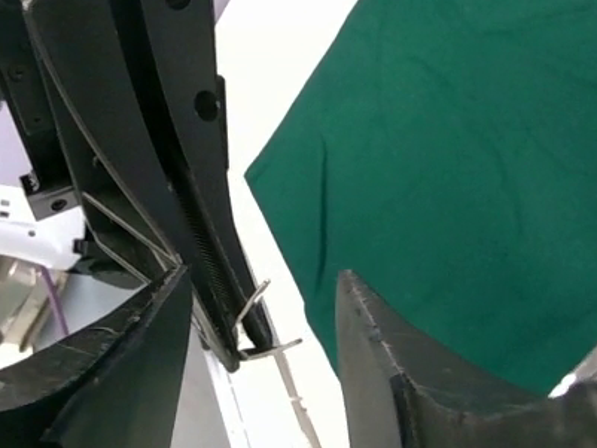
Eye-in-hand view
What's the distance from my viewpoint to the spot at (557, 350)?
Somewhere near 0.324 m.
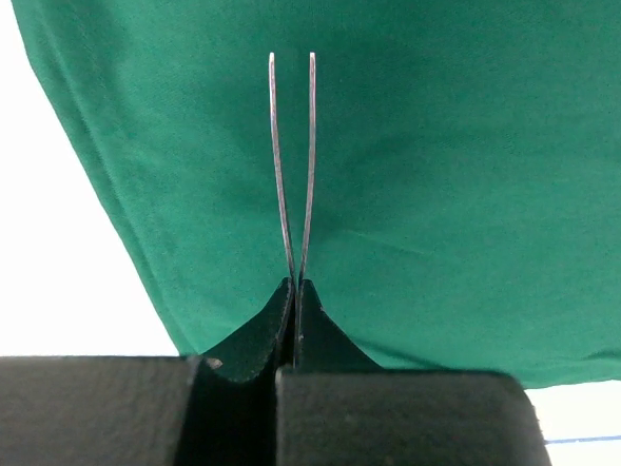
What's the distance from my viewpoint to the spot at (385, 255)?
Somewhere near 0.174 m.
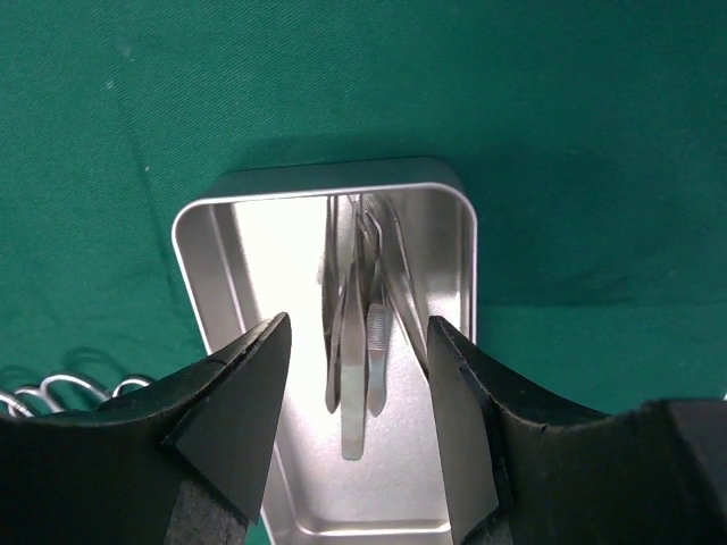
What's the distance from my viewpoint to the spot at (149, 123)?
Somewhere near 0.142 m.
